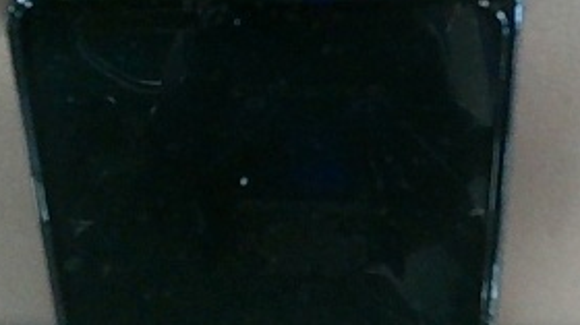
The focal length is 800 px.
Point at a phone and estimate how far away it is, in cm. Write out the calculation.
Pixel: (272, 255)
Endpoints: (52, 286), (494, 286)
Apparent size = 494 - 52 = 442 px
Physical size ≈ 7.1 cm
Depth = focal length × physical size / apparent size = 800 × 7.1 / 442 = 12.9 cm
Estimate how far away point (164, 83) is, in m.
0.12
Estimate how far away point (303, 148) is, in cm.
11.8
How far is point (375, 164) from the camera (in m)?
0.12
